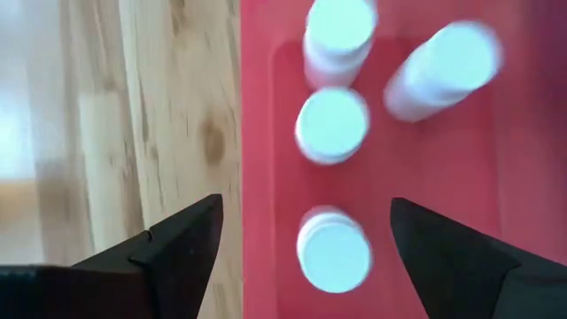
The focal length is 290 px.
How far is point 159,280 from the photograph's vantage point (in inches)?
2.43

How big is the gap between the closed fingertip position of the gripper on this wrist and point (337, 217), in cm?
5.5

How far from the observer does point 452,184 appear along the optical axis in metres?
0.209

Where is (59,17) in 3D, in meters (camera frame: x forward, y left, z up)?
(0.242, 0.193, 0.123)

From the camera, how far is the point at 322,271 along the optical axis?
0.460 ft

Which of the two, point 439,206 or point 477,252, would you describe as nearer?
point 477,252

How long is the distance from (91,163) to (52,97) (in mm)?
67

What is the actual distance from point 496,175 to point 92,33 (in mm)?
339

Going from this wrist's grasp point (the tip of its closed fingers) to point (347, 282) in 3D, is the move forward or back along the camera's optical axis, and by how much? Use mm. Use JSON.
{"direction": "forward", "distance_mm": 29}

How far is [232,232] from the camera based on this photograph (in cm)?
22.0

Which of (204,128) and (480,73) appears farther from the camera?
(204,128)

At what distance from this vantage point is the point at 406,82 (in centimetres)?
17.1

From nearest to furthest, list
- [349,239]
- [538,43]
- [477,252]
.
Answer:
[477,252] → [349,239] → [538,43]

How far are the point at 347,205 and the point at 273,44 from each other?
0.451ft

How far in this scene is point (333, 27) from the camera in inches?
5.87

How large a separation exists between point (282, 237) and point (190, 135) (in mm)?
107

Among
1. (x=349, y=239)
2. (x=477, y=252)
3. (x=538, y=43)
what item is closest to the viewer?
(x=477, y=252)

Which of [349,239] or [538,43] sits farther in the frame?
[538,43]

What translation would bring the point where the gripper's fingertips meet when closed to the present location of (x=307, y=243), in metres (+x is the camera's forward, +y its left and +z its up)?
(0.034, -0.001, -0.022)

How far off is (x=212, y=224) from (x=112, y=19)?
0.775ft

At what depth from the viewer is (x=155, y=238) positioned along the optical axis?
69 mm

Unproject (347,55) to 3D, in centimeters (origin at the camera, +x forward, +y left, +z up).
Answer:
(15.3, -3.3, 5.7)

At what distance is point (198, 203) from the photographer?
0.096 metres

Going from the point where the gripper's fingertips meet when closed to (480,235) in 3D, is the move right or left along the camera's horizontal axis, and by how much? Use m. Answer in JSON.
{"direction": "right", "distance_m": 0.042}

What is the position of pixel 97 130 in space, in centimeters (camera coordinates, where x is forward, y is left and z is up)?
(23.4, 15.4, 2.6)

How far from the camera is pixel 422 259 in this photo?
8.7 centimetres

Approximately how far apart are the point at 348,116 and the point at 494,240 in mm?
87
